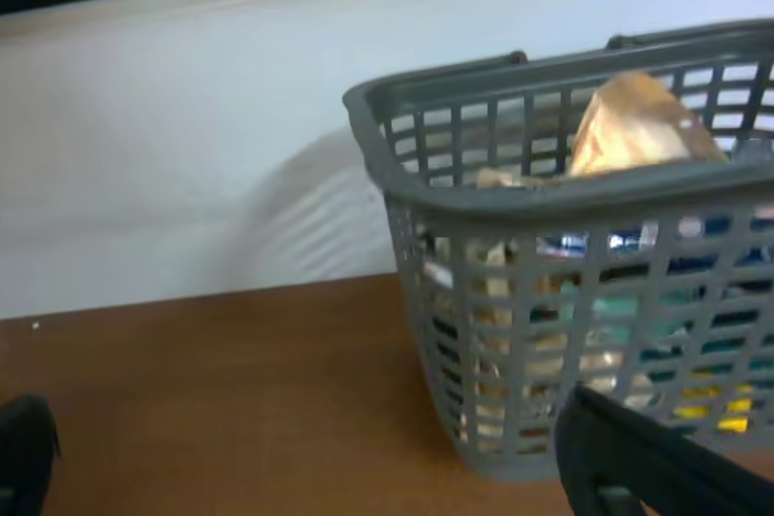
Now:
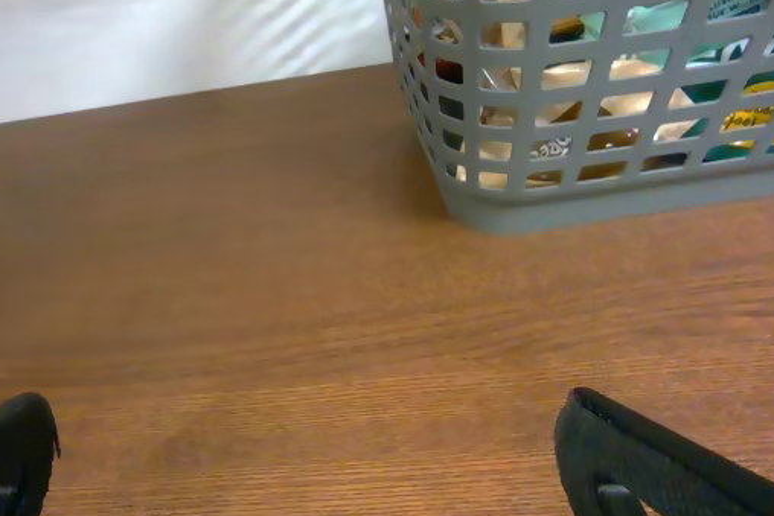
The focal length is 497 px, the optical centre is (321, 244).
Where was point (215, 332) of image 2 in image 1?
out of view
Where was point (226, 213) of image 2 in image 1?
[262, 435]
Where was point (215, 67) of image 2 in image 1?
[248, 273]
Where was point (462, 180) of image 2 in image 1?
[464, 439]
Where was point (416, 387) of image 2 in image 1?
out of view
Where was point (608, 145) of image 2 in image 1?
hidden
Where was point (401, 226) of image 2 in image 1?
[415, 459]
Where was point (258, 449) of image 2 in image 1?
out of view
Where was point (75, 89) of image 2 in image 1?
[125, 287]
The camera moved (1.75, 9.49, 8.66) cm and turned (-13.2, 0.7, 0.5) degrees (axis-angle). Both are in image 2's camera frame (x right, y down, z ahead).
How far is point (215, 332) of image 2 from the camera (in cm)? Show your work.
Match in image 1: out of view, so can't triangulate
Depth ≈ 31.2 cm
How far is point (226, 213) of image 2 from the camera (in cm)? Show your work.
Match in image 1: (262, 435)
Lens distortion: small
Without the rotation = (262, 435) rotated by (13.2, -0.7, -0.5) degrees = (261, 313)
Shift in y = 313 − 213 = 100 px
Pixels from centre = 313 − 244 = 69 px
Depth = (focal length × move down − pixels from centre × move ahead) ÷ shift = (497 × 9.49 − 69 × 8.66) ÷ 100 = (4716.53 − 597.54) ÷ 100 = 4118.99 ÷ 100 = 41.2 cm
